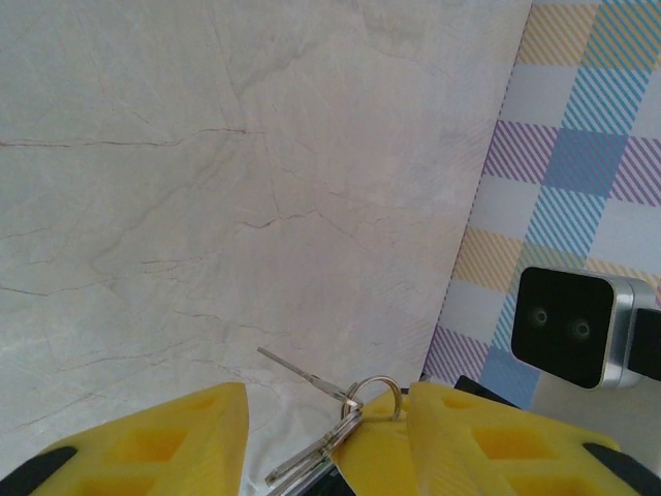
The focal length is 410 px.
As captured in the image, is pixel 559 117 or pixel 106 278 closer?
pixel 106 278

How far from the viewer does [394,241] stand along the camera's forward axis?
1.266ft

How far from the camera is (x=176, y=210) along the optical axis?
0.563 ft

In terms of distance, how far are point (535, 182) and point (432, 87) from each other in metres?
0.351

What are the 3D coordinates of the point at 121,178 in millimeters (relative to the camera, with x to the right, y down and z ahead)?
(-75, -26, 148)

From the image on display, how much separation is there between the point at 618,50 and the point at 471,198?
11.40 inches

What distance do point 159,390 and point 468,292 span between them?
0.575 metres

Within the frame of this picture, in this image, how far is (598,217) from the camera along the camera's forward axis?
0.579 m

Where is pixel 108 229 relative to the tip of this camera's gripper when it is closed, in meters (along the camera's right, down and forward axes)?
(-0.081, -0.042, 0.057)

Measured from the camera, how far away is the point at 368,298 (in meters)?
0.372

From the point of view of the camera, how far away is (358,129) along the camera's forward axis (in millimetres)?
275

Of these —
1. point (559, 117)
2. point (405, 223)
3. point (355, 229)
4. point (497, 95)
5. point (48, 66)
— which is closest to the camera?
point (48, 66)

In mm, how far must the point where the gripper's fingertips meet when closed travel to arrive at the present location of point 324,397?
281

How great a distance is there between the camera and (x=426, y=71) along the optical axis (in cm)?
33.5

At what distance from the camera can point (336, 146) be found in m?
0.258

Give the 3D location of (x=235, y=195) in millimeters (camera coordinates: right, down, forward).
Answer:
(-43, -26, 198)

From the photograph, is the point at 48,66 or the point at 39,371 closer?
the point at 48,66

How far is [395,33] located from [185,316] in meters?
0.230

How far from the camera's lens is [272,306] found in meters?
0.250

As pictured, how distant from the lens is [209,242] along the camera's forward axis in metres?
0.192

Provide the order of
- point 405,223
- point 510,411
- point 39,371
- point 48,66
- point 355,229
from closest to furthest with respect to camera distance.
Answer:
1. point 510,411
2. point 48,66
3. point 39,371
4. point 355,229
5. point 405,223

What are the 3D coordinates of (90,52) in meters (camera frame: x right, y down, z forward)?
(-0.074, -0.063, 0.127)

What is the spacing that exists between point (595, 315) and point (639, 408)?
3.5 centimetres

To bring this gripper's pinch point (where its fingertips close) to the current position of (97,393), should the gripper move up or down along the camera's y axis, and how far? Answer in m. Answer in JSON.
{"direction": "down", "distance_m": 0.024}

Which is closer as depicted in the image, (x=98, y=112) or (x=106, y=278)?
(x=98, y=112)

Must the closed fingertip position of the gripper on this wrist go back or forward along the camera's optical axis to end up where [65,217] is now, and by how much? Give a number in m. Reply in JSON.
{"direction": "forward", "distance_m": 0.043}
